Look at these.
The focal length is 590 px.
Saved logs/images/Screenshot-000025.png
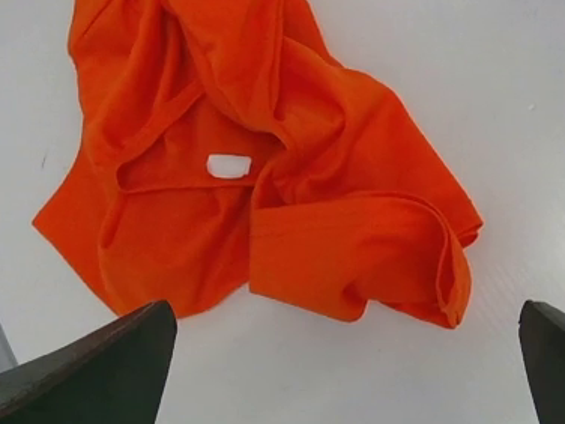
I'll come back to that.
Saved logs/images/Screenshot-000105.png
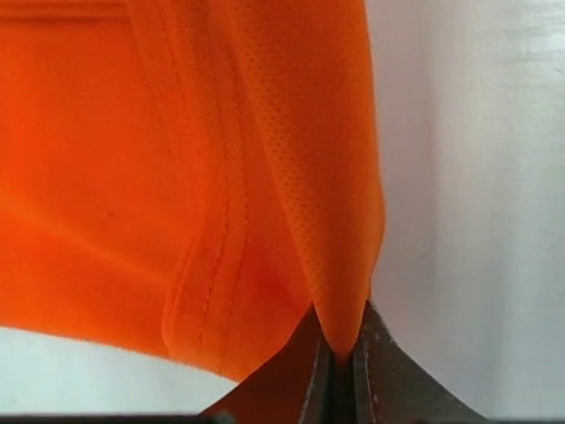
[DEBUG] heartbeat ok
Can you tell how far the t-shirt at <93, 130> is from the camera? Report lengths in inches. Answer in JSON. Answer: {"result_in": 7.4}
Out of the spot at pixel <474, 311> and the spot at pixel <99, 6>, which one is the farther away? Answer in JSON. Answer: {"result": "spot at pixel <99, 6>"}
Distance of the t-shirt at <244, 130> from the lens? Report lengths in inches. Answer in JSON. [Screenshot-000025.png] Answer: {"result_in": 15.7}
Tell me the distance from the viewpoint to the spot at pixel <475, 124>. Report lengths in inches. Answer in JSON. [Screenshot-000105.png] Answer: {"result_in": 5.4}
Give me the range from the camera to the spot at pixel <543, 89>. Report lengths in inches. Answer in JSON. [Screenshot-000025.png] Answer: {"result_in": 13.2}
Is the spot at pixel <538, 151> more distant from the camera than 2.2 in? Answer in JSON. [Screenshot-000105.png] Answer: {"result": true}
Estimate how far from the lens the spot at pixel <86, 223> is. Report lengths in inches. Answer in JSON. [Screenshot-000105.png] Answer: {"result_in": 7.8}
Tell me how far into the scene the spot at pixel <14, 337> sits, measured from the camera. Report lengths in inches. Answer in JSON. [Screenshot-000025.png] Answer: {"result_in": 19.3}
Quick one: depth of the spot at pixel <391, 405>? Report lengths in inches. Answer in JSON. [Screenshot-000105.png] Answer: {"result_in": 3.1}
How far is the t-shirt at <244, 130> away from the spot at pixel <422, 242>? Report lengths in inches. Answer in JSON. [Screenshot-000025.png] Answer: {"result_in": 5.9}
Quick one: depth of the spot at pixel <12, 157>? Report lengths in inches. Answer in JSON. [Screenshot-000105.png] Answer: {"result_in": 8.2}
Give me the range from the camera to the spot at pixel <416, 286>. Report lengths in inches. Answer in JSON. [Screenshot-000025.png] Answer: {"result_in": 12.7}
